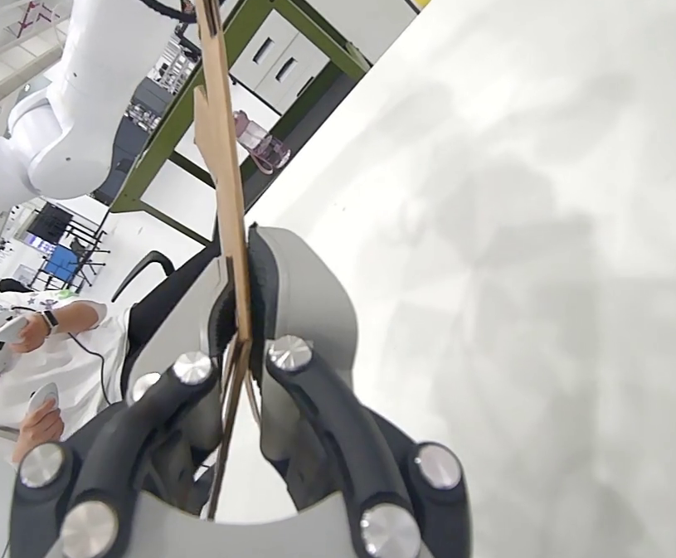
In this picture, how far from the camera is the spot at (527, 526)?

Around 21 cm.

How far from the camera would you say the spot at (666, 412) is?

Depth: 19 cm.

Which is the far one, the spot at (51, 50) or the spot at (376, 289)?

That would be the spot at (51, 50).

depth of the spot at (563, 190)

I'd say 27 cm.

What's the range from the camera to the spot at (656, 259)?

I'd say 22 cm.

Checking: how far is the spot at (505, 431) from my camera right now?

Close to 24 cm.

Judging from the image, how far is the spot at (666, 412) from the spot at (376, 289)?

Estimated: 21 cm.

